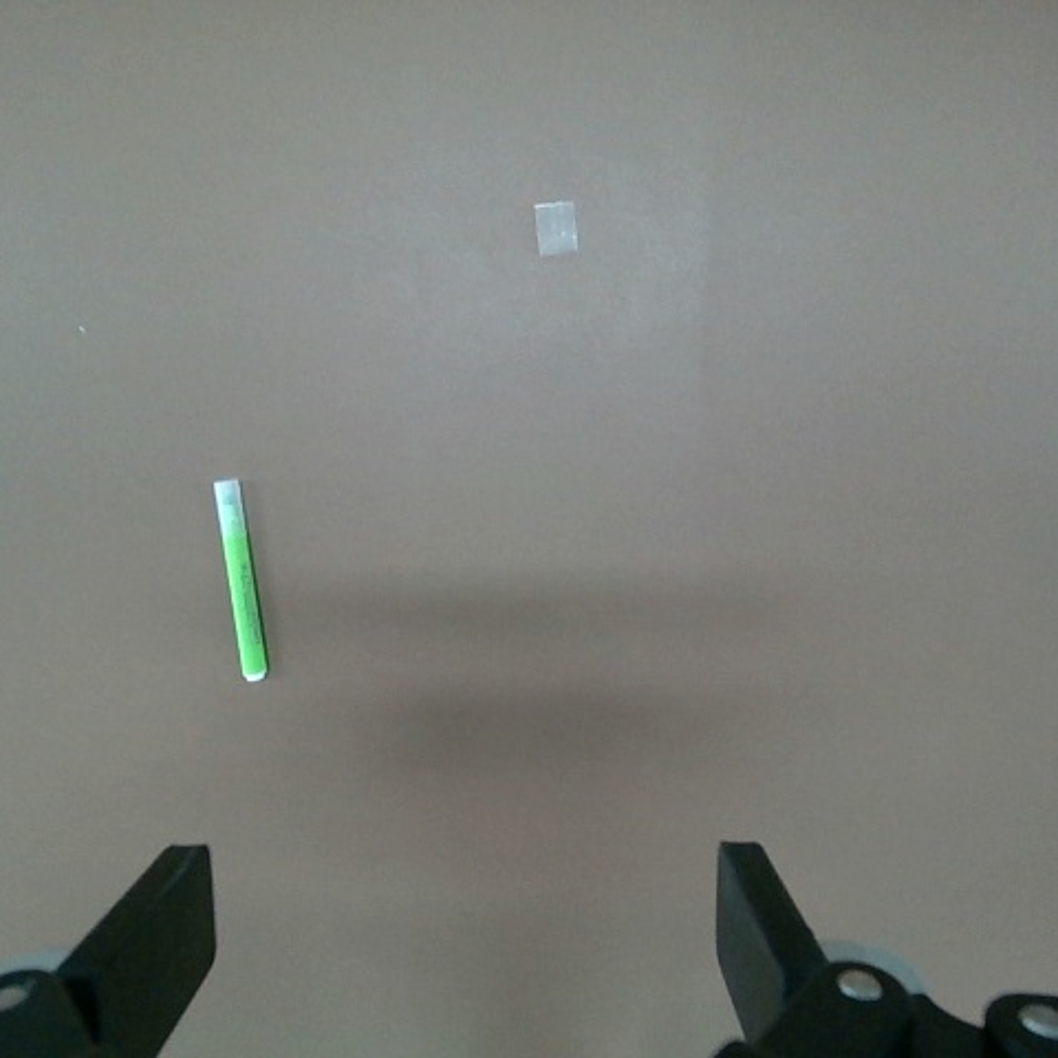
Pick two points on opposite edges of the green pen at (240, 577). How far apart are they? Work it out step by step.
Actual span ≈ 13.1 cm
Endpoints: (227, 482), (256, 680)
Span in pixels = √((256 - 227)² + (680 - 482)²) = 200 px
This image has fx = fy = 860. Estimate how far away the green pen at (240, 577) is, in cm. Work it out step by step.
Distance from the camera = focal length × actual span / span in pixels = 860 × 13.1 / 200 = 56.3 cm
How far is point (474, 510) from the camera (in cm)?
54.4
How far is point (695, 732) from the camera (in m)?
0.563
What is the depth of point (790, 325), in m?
0.520
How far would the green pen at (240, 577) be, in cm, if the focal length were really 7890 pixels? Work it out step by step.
Distance from the camera = focal length × actual span / span in pixels = 7890 × 13.1 / 200 = 516.8 cm
